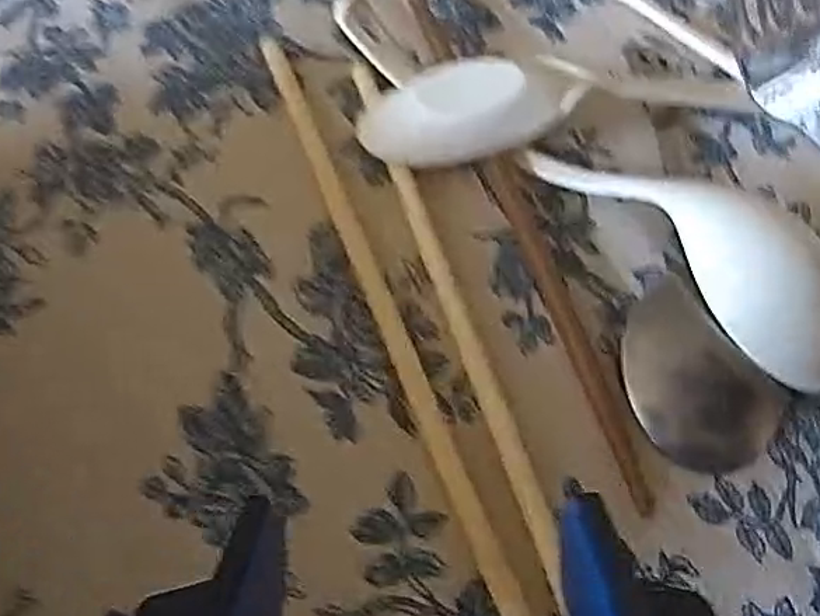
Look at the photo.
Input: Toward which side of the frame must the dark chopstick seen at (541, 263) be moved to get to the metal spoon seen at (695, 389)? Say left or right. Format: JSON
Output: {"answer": "right"}
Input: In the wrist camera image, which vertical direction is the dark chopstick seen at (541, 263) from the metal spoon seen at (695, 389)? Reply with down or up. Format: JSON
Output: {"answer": "up"}
